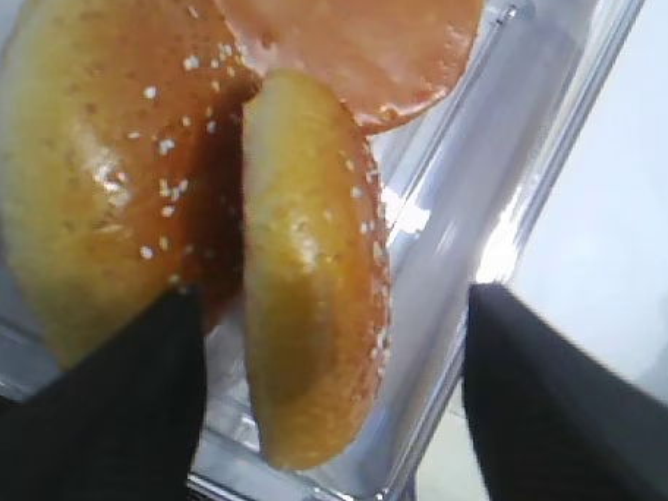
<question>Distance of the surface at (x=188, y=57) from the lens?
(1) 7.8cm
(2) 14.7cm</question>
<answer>(2) 14.7cm</answer>
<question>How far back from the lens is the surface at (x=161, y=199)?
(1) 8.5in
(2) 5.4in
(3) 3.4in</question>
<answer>(2) 5.4in</answer>
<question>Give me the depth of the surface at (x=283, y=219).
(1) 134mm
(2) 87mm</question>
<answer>(1) 134mm</answer>
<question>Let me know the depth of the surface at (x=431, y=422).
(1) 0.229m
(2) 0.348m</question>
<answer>(1) 0.229m</answer>
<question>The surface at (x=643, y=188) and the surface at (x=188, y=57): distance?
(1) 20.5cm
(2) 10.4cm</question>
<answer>(1) 20.5cm</answer>
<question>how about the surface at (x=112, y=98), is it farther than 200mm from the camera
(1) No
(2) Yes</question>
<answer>(1) No</answer>
